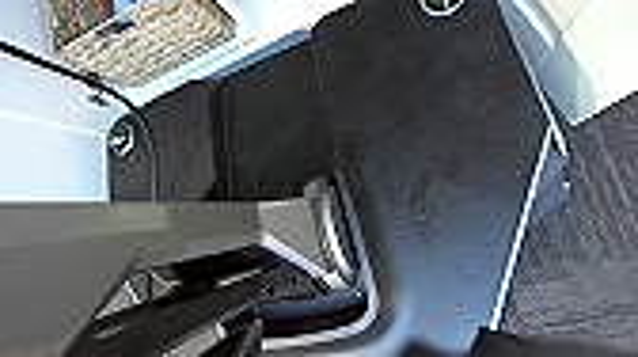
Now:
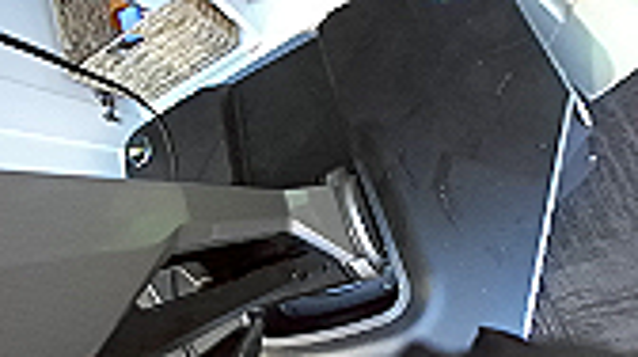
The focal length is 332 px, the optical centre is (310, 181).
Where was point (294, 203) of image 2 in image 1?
[267, 216]
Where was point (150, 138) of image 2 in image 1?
[133, 128]
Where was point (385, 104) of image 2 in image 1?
[371, 116]
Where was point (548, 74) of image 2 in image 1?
[531, 101]
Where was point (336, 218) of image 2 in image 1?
[310, 231]
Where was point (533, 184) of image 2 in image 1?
[507, 208]
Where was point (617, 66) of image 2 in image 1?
[599, 95]
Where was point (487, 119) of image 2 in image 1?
[469, 141]
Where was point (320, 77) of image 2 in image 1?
[310, 81]
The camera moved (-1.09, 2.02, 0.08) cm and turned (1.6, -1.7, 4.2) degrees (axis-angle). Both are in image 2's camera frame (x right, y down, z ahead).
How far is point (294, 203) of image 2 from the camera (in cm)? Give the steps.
In image 1: (267, 216)
Lens distortion: small
Without the rotation = (267, 216) rotated by (-1.6, 1.7, -4.2) degrees = (280, 228)
Disparity in y = 228 - 203 = 25 px
Pixels from centre = 228 - 181 = 47 px
Depth = (focal length * move down - pixels from centre * move ahead) / disparity = (332 * 2.02 - 47 * 0.08) / 25 = (670.64 - 3.76) / 25 = 666.88 / 25 = 26.7 cm
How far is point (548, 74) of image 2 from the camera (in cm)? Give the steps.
In image 1: (531, 101)
Lens distortion: small
Without the rotation = (531, 101) rotated by (-1.6, 1.7, -4.2) degrees = (538, 93)
Disparity in y = 93 - 74 = 19 px
Pixels from centre = 93 - 181 = -88 px
Depth = (focal length * move down - pixels from centre * move ahead) / disparity = (332 * 2.02 - (-88) * 0.08) / 19 = (670.64 - (-7.04)) / 19 = 677.68 / 19 = 35.7 cm
